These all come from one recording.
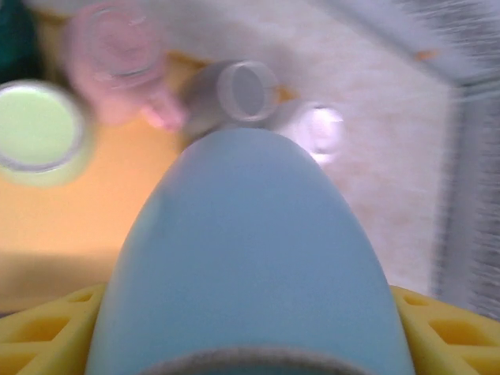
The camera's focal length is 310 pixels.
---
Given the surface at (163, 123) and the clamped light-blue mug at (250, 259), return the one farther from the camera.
the surface at (163, 123)
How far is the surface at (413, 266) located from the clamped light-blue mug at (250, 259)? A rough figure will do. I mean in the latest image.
0.61 m
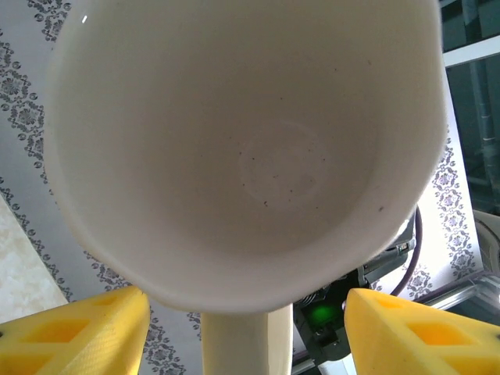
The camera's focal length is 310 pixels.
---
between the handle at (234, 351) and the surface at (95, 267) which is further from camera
the surface at (95, 267)
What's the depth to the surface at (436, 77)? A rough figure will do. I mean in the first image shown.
0.61 m
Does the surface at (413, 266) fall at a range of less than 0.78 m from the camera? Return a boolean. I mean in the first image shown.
true
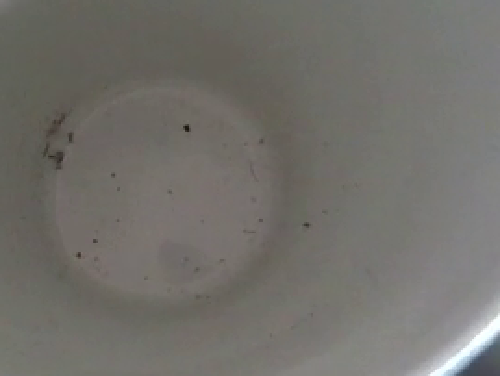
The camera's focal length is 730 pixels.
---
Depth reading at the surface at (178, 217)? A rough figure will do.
0.15 m
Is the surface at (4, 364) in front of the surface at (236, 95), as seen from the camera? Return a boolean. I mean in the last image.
true
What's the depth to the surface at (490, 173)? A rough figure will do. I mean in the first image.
0.62 m
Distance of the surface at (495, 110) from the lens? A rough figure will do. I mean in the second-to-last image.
2.13 m
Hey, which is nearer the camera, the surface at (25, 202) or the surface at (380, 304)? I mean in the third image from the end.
the surface at (380, 304)
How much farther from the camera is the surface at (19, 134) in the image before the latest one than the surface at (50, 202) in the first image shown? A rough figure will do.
0.31 m
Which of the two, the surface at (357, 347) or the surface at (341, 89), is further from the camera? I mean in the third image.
the surface at (341, 89)
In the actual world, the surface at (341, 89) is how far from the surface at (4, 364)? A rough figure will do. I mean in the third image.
0.06 m
